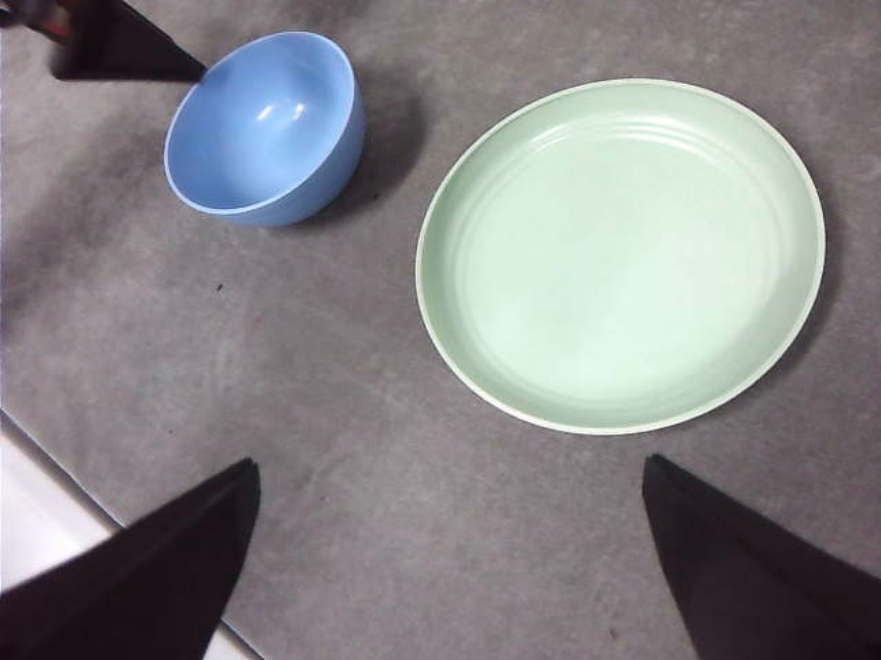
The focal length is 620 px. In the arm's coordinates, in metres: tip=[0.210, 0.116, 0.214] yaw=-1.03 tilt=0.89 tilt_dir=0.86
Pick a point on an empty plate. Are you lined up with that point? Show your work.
Empty plate: pixel (620, 253)
Where the gripper would land, going straight down: (596, 568)
Error right in the picture: about 0.029 m
Error up in the picture: about 0.157 m
Picture right, in the arm's axes = (cos(yaw), sin(yaw)) = (cos(-1.03), sin(-1.03)) = (0.515, -0.857)
Picture up, in the arm's axes = (-sin(yaw), cos(yaw)) = (0.857, 0.515)
Move = error right * picture right + error up * picture up = 0.029 * (0.515, -0.857) + 0.157 * (0.857, 0.515) = (0.149, 0.056) m
New position = tip + move = (0.210, 0.116) + (0.149, 0.056) = (0.359, 0.172) m
Length of the move = sqrt(0.149^2 + 0.056^2) = 0.159 m
Lined up (within 0.02 m)? 0.159 >= 0.02, so no
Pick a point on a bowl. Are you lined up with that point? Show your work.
Bowl: pixel (269, 131)
Where the gripper would land, going straight down: (596, 568)
Error right in the picture: about -0.193 m
Error up in the picture: about 0.285 m
Picture right, in the arm's axes = (cos(yaw), sin(yaw)) = (cos(-1.03), sin(-1.03)) = (0.515, -0.857)
Picture up, in the arm's axes = (-sin(yaw), cos(yaw)) = (0.857, 0.515)
Move = error right * picture right + error up * picture up = -0.193 * (0.515, -0.857) + 0.285 * (0.857, 0.515) = (0.145, 0.312) m
New position = tip + move = (0.210, 0.116) + (0.145, 0.312) = (0.355, 0.428) m
Length of the move = sqrt(0.145^2 + 0.312^2) = 0.344 m
Lined up (within 0.02 m)? 0.344 >= 0.02, so no
